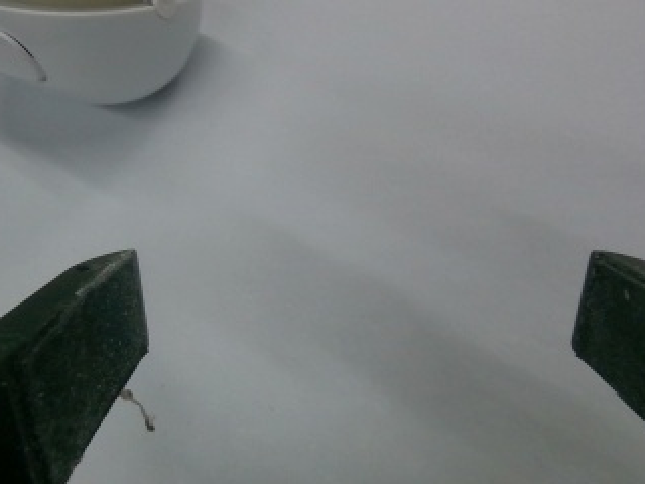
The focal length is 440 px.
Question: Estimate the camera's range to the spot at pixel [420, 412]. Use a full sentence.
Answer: The depth of the spot at pixel [420, 412] is 5.0 in.

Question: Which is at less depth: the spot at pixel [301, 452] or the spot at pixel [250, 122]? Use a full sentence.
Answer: Depth-wise, of the spot at pixel [301, 452] and the spot at pixel [250, 122], the nearer is the spot at pixel [301, 452].

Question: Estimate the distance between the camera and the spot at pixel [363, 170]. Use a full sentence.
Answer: The range from the camera to the spot at pixel [363, 170] is 6.6 in.

